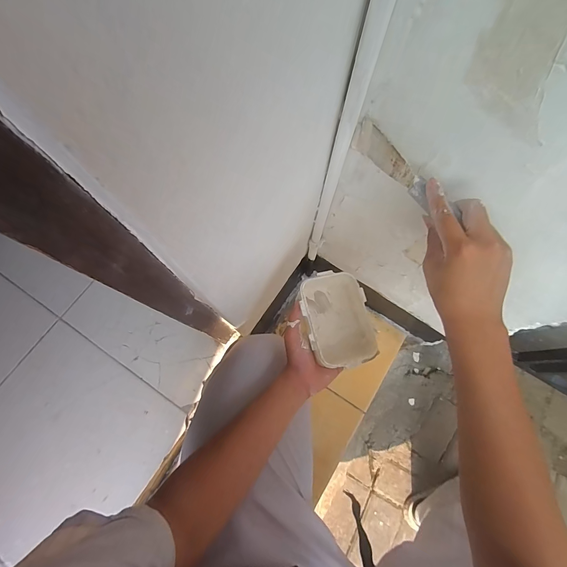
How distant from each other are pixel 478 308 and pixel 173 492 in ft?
1.34

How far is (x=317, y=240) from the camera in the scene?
0.69 metres

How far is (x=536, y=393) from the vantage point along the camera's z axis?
3.621 feet

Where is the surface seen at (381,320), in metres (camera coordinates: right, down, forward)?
(0.283, 0.107, 0.888)

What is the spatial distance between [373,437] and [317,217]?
32.39 inches

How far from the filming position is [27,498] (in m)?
0.62

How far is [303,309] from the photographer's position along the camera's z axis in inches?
18.27

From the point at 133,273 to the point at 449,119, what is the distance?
0.33m

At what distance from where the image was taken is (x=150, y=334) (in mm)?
722

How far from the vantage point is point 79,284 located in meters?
0.74

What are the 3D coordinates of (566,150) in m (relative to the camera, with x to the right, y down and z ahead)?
(0.248, -0.117, 0.269)

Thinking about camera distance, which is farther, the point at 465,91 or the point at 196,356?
the point at 196,356

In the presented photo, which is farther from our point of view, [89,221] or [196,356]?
[196,356]

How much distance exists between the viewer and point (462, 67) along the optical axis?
0.863ft

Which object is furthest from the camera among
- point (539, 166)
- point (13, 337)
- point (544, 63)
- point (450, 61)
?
point (13, 337)

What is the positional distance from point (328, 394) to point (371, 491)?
438mm

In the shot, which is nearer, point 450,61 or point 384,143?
point 450,61

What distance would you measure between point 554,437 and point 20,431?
1.57m

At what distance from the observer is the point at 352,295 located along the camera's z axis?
0.50 metres

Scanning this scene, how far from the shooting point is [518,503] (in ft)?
0.94

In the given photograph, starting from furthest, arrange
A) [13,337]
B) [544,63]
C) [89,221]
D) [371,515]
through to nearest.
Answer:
[371,515]
[13,337]
[544,63]
[89,221]

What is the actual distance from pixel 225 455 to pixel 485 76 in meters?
0.48

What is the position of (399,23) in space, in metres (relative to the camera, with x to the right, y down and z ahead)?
(0.100, -0.224, 0.264)
